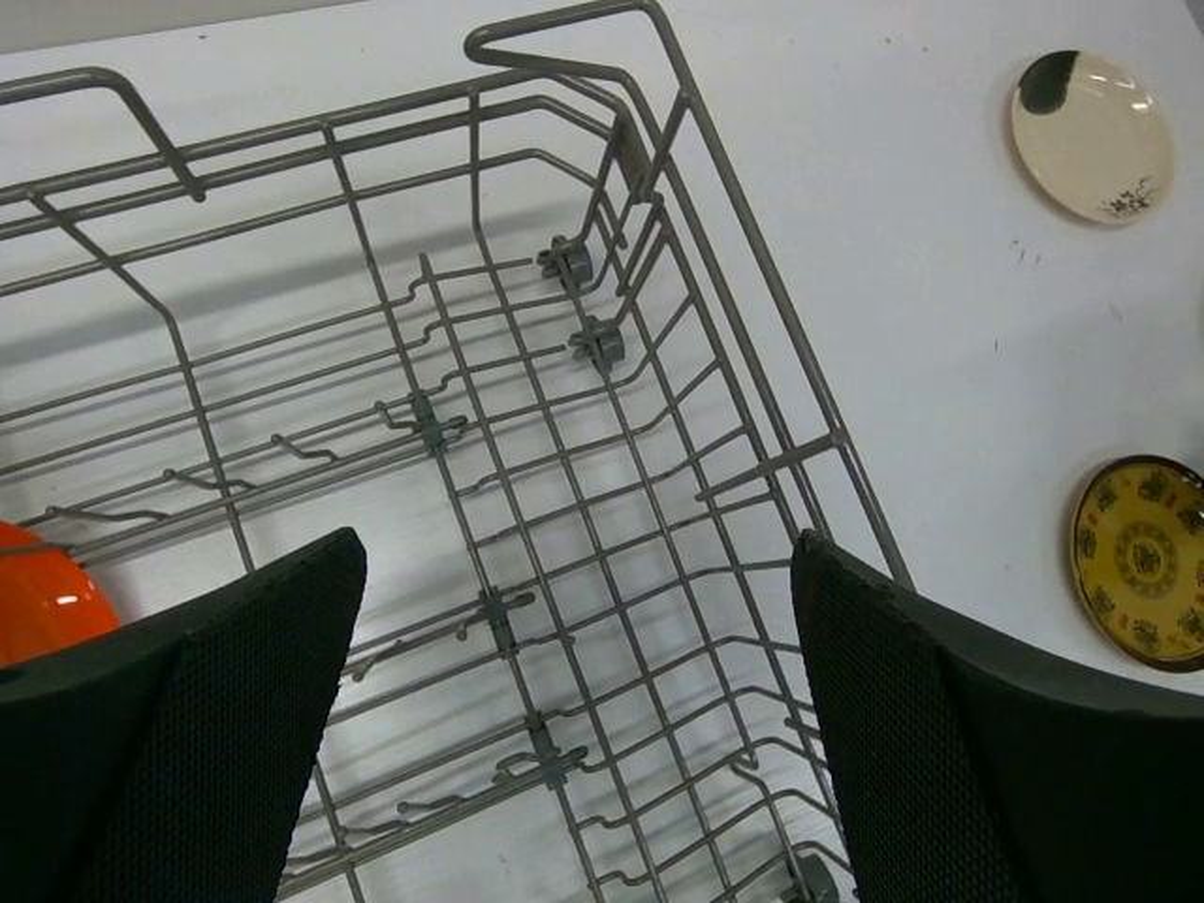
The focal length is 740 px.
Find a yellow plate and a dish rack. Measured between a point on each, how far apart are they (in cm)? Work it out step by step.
Yellow plate: pixel (1139, 516), depth ≈ 52.6 cm
Dish rack: pixel (574, 687), depth ≈ 42.1 cm
Difference in the image plane ≈ 41.2 cm
Depth difference = 52.6 − 42.1 = 10.5 cm
Distance = √(difference in the image plane² + depth difference²) = √(41.2² + 10.5²) = 42.5 cm
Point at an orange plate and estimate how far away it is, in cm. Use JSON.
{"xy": [51, 606], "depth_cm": 34.6}
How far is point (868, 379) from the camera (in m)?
0.504
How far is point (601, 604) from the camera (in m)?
0.434
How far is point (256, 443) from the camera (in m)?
0.410
